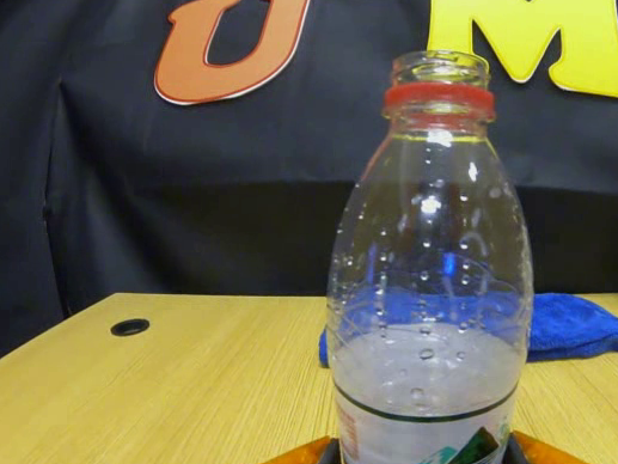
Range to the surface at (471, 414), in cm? I'd estimate 7.7 centimetres.
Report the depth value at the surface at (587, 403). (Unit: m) Estimated at 0.190 metres.
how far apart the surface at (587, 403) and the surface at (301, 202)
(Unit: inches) Roughly 16.8 inches.
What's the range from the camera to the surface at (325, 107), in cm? 49.4 centimetres.
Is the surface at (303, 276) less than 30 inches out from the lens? yes
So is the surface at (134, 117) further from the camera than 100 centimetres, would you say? no
